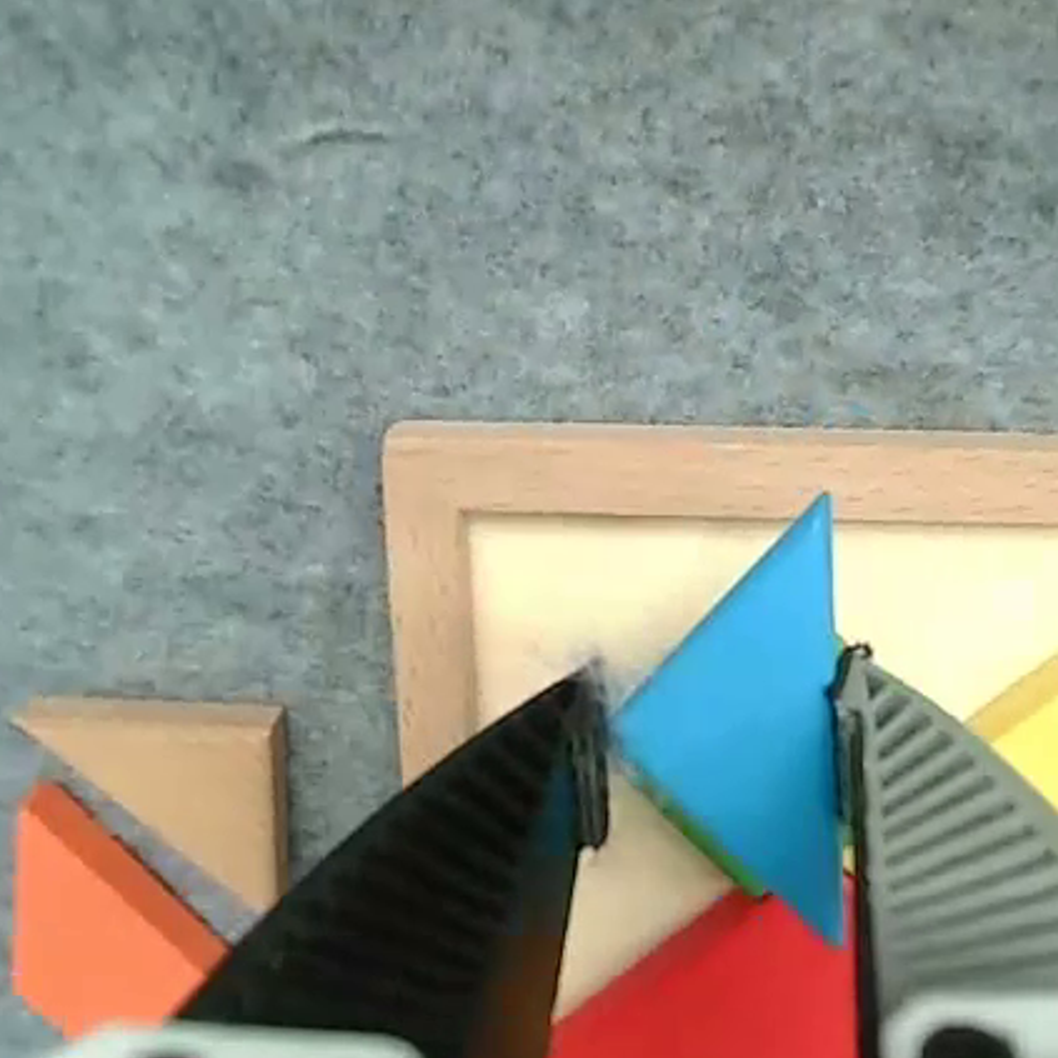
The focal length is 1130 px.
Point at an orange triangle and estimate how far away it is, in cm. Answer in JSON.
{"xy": [96, 939], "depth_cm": 16.9}
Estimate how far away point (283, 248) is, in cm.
14.0
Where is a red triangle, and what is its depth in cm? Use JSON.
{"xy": [721, 999], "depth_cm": 17.3}
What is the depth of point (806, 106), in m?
0.134
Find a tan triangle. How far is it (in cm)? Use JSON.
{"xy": [186, 774], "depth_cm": 15.8}
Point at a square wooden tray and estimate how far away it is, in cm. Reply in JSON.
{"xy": [859, 471], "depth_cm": 14.6}
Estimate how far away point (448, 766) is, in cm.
11.2
